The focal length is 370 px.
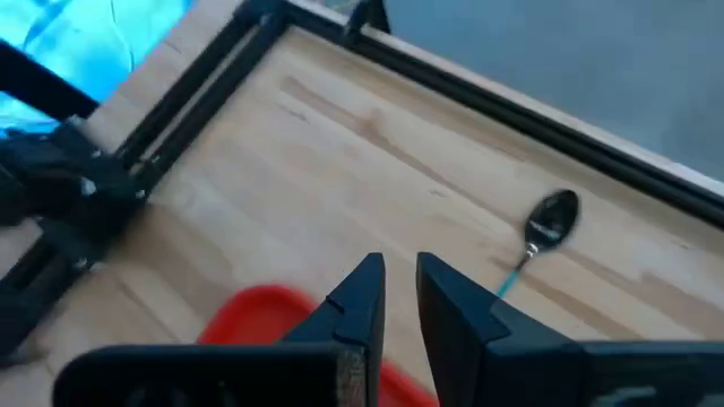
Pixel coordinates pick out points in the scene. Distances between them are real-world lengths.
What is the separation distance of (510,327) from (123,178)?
53.1cm

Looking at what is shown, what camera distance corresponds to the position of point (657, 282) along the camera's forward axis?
0.34 m

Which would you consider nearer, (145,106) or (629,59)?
(145,106)

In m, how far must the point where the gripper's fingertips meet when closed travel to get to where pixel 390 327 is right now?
0.28

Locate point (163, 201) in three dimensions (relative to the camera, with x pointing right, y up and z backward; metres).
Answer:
(-0.268, 0.002, -0.477)

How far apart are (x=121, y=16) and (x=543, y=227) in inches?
96.91

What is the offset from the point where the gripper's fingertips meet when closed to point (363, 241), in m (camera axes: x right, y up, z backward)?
(-0.016, -0.024, -0.295)

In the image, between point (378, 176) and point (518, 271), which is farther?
point (378, 176)

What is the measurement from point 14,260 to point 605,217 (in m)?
0.72

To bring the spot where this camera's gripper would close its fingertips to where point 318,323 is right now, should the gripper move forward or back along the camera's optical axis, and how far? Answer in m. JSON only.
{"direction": "back", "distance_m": 0.046}

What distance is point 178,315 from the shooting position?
0.42 meters

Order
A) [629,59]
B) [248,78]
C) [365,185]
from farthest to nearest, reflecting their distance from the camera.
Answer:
[629,59] > [248,78] > [365,185]

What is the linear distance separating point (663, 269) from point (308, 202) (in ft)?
1.19

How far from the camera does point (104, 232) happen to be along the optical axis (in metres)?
0.46

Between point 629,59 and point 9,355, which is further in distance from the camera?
point 629,59

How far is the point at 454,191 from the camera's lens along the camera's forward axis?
40.2 cm

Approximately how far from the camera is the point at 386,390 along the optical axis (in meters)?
0.35

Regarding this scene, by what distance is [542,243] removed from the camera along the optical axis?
0.36 metres

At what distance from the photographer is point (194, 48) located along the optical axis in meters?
0.55

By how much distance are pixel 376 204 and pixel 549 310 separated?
204mm

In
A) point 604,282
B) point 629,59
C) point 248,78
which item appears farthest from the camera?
point 629,59

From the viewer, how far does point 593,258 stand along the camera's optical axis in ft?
1.16

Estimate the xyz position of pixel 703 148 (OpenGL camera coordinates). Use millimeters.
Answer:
(1078, 175, -1171)

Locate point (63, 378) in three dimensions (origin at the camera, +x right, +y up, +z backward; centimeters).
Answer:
(-2.9, -1.7, -3.5)

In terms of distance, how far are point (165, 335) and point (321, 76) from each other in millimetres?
370

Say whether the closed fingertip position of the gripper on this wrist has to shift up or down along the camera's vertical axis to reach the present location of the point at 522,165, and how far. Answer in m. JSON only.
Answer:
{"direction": "up", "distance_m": 0.059}

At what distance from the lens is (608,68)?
1.32 metres
